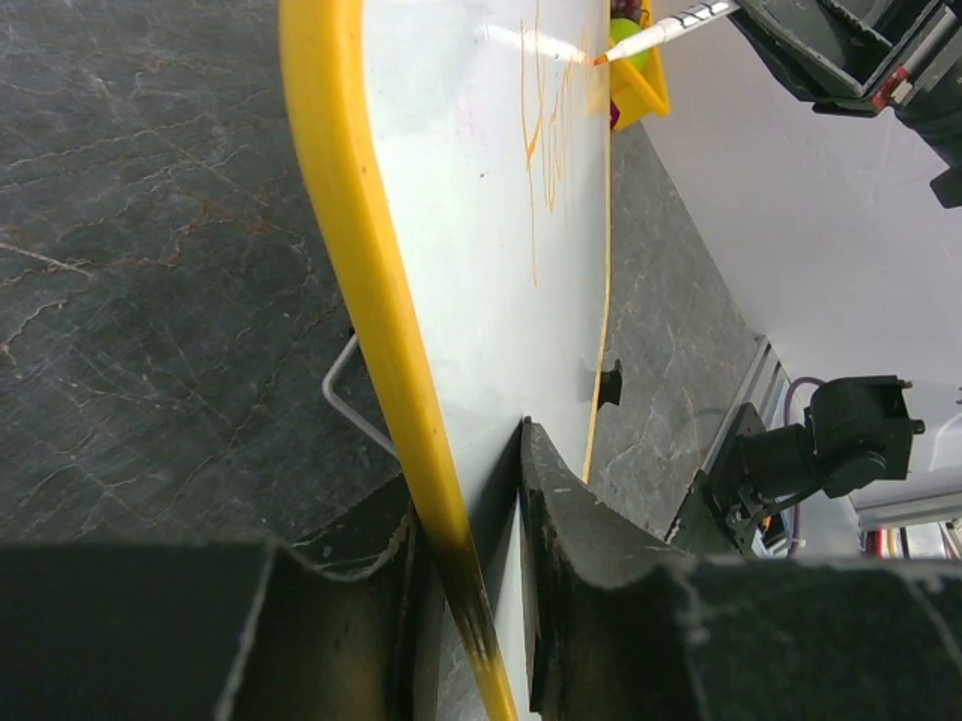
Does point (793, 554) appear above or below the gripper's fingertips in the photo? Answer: below
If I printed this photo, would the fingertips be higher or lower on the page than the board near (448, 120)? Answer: lower
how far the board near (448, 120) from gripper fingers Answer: approx. 86 millimetres
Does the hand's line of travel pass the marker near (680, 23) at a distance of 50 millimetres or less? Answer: no
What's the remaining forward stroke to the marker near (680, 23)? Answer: approx. 217 millimetres
